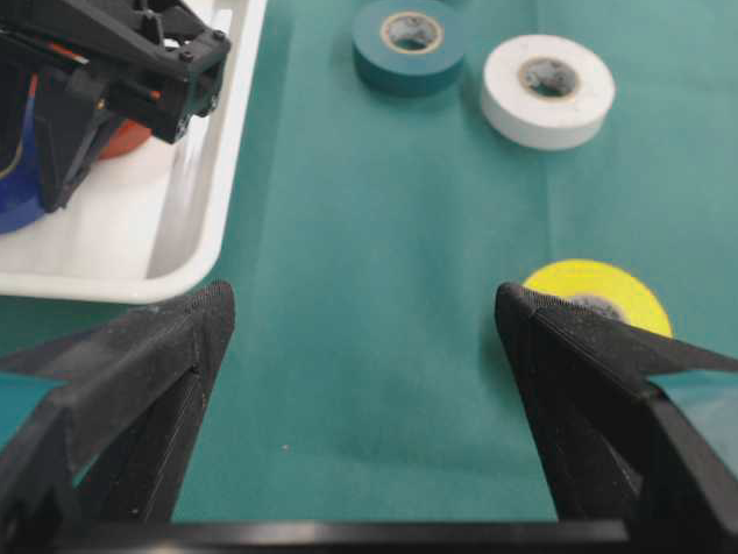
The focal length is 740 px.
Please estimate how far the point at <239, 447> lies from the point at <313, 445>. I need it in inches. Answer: Close to 1.3 in.
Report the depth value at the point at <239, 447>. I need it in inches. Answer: Estimated at 12.8 in.
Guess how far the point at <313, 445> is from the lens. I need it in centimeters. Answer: I'd estimate 32.8 cm.
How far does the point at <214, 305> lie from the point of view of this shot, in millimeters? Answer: 149 mm from the camera.
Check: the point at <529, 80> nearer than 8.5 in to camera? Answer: no
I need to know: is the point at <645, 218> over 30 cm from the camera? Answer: yes
